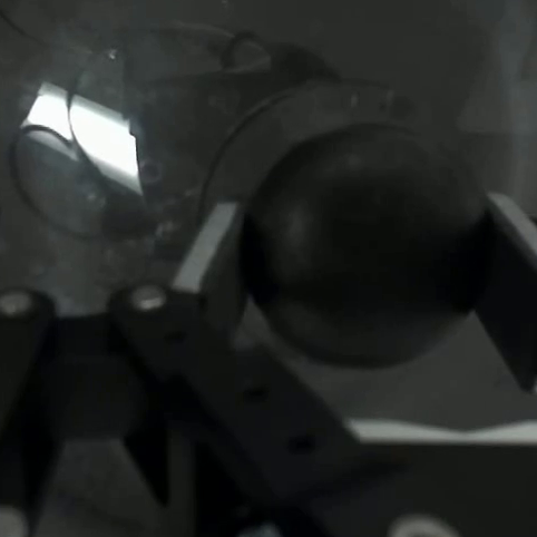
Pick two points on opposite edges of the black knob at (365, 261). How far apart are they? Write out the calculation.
Physical size ≈ 4.8 cm
Endpoints: (365, 125), (365, 368)
Size in pixels = 368 - 125 = 243 px
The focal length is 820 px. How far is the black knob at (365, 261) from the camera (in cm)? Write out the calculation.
Distance = focal length × physical size / size in pixels = 820 × 4.8 / 243 = 16.2 cm
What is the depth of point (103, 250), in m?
0.201
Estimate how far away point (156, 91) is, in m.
0.202
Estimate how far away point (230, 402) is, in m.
0.092
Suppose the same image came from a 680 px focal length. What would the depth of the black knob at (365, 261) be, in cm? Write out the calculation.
Distance = focal length × physical size / size in pixels = 680 × 4.8 / 243 = 13.4 cm
